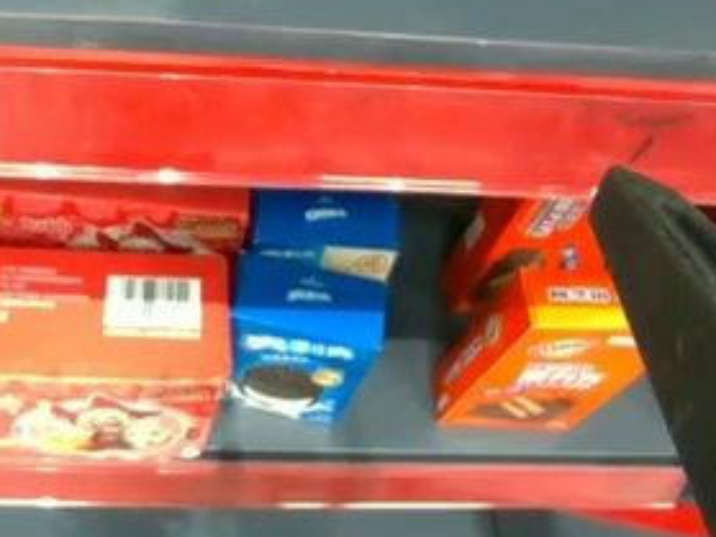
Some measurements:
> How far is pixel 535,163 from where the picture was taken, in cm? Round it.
28 centimeters
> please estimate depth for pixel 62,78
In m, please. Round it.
0.23 meters
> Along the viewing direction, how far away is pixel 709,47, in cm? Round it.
28 centimeters
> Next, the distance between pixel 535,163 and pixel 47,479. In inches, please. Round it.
17 inches
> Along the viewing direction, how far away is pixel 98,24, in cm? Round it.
23 centimeters
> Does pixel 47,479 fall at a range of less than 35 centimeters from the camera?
No
